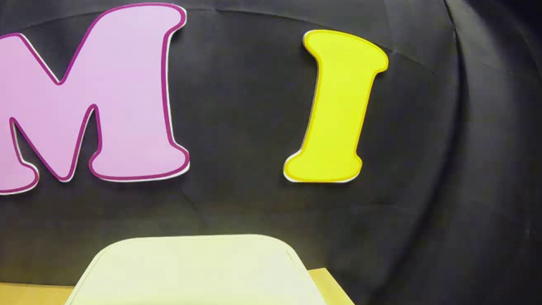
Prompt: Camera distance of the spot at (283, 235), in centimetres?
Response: I'd estimate 49.3cm.

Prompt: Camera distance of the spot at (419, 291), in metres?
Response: I'd say 0.562m.

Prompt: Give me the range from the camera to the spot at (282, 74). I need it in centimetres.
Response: Approximately 37.8cm.

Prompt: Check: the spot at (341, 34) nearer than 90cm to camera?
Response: yes

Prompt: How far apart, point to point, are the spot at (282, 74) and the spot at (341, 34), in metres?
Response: They're about 0.135m apart.

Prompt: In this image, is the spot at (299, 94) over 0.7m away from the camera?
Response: no

